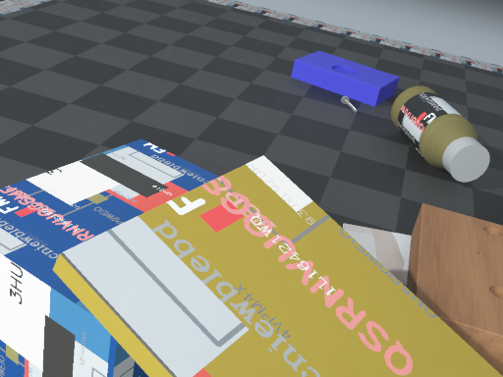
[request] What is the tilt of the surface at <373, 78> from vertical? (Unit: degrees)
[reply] 90 degrees
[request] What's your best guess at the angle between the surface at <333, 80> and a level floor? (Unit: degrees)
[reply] 90 degrees
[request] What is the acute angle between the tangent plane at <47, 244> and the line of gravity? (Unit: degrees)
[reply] 90 degrees
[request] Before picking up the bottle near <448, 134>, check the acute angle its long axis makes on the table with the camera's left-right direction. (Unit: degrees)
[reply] 79 degrees
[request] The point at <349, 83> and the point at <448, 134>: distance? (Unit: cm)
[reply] 15.7 centimeters
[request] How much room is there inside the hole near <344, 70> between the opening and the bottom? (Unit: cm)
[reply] 0.3 centimeters
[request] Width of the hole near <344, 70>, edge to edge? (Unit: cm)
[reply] 2.5 centimeters
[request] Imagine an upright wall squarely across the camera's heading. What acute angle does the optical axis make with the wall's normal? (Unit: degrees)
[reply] 27 degrees
